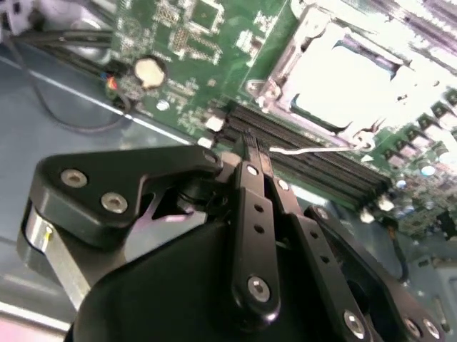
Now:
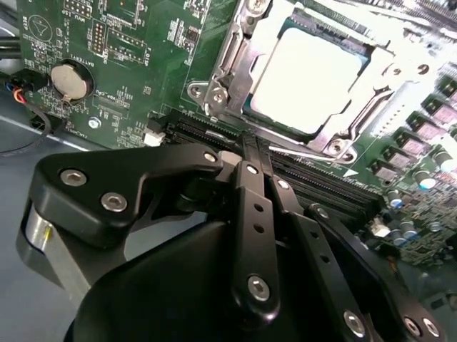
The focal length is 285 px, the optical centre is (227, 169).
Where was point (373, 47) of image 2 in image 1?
[400, 65]
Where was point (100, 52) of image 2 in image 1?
[178, 51]
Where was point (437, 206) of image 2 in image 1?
[433, 189]
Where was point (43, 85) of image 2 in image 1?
[125, 73]
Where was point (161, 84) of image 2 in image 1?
[224, 79]
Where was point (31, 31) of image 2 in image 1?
[122, 31]
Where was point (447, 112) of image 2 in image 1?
[450, 117]
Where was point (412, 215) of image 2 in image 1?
[412, 195]
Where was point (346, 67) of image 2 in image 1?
[376, 78]
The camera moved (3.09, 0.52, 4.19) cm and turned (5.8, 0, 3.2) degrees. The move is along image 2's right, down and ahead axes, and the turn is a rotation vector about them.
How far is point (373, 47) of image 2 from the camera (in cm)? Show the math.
Match in image 1: (400, 65)
Lens distortion: small
Without the rotation = (400, 65) rotated by (-5.8, 0, -3.2) degrees = (389, 88)
Shift in y = 88 − 47 = 41 px
Pixels from centre = 88 − 169 = -81 px
Depth = (focal length × move down − pixels from centre × move ahead) ÷ shift = (285 × 0.52 − (-81) × 4.19) ÷ 41 = (148.2 − (-339.39)) ÷ 41 = 487.59 ÷ 41 = 11.9 cm
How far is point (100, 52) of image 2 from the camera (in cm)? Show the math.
Match in image 1: (178, 51)
Lens distortion: small
Without the rotation = (178, 51) rotated by (-5.8, 0, -3.2) degrees = (174, 86)
Shift in x = 174 − 100 = 74 px
Pixels from centre = 174 − 227 = -53 px
Depth = (focal length × move right − pixels from centre × move ahead) ÷ shift = (285 × 3.09 − (-53) × 4.19) ÷ 74 = (880.65 − (-222.07)) ÷ 74 = 1102.72 ÷ 74 = 14.9 cm
